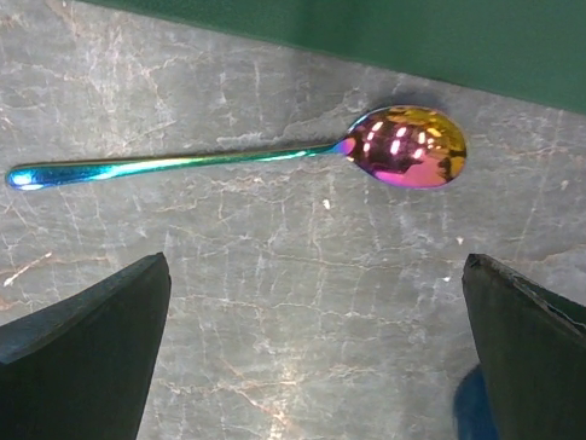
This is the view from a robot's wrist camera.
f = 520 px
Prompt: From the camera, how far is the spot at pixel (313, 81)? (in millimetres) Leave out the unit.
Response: 229

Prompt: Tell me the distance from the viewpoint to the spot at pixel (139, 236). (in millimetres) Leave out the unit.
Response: 265

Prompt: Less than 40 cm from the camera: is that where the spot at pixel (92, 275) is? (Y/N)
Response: Y

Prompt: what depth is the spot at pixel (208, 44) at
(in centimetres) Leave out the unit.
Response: 22.2

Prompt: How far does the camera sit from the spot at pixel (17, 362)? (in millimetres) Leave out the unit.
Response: 79

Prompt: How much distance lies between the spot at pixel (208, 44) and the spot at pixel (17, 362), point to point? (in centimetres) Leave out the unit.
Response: 17.2

